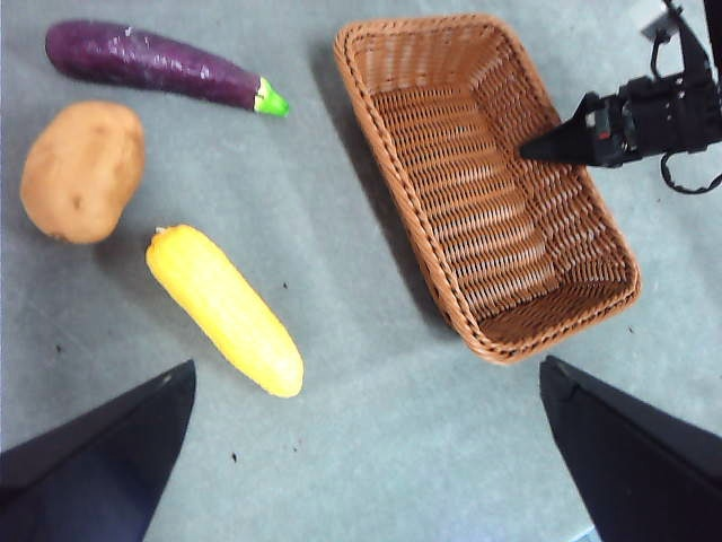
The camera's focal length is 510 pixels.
### Give the distance from the end effector fingertips to the potato. (in meters) A rough figure will do.
Roughly 0.25 m.

### For alignment with the basket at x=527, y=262, would you move the gripper left or right?
I'd say right.

### How far must I push the gripper forward so the fingertips line up with the eggplant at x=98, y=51? (in meters) A rough figure will do.
About 0.26 m, forward only.

### To get the tool pointing straight at the eggplant, which way do I go and by how much? (in meters) A rough figure will do.
0.18 m to the left and 0.09 m up in the gripper frame.

### The yellow vegetable at x=186, y=262 is on the left or the right of the end effector?
Looks like left.

### how far till the fingertips are even with the yellow vegetable at x=186, y=262
(in meters) A rough figure will do.
That'd be 0.18 m.

